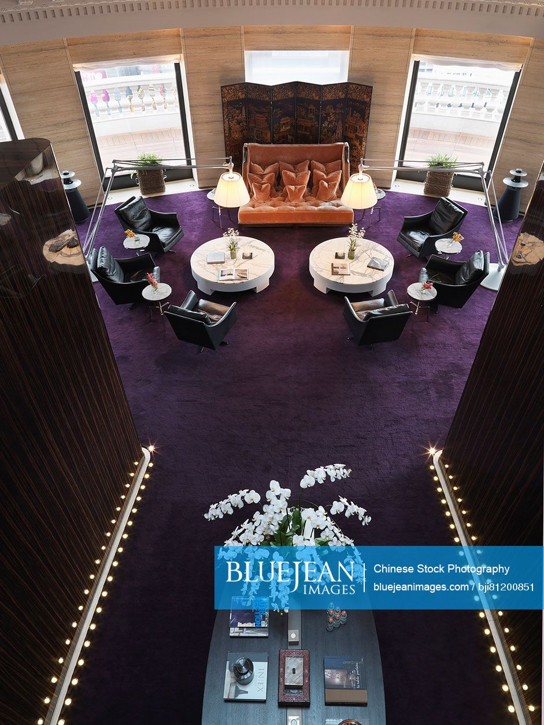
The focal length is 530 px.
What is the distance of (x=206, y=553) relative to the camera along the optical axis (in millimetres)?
5230

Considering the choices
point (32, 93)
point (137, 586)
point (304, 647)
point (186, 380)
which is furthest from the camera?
point (32, 93)

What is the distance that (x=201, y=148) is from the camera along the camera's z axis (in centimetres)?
1083

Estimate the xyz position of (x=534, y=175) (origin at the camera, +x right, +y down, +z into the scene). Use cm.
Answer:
(497, -354, 999)

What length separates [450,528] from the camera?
5367 mm

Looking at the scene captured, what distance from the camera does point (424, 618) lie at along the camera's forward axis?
477 centimetres

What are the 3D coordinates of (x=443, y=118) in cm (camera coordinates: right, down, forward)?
(352, -501, 1080)

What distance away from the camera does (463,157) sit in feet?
35.7

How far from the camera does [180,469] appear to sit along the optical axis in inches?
235

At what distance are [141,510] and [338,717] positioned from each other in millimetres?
2756

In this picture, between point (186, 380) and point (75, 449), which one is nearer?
point (75, 449)

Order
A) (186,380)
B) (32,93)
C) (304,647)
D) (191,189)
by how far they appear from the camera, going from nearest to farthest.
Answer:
(304,647) < (186,380) < (32,93) < (191,189)

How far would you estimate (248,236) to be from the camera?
976 centimetres

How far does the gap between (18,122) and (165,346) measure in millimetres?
5314

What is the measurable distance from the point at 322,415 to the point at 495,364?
7.98ft

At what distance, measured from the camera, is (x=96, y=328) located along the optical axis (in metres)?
4.58

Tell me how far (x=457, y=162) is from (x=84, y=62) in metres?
7.35

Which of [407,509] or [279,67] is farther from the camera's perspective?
[279,67]

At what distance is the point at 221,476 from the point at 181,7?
23.3 feet

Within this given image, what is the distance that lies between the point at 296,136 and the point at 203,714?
9.95 metres

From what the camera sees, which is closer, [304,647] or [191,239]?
[304,647]

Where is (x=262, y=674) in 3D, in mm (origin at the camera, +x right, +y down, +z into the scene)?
(-70, 2348, 3969)

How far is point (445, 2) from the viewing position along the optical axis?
779cm
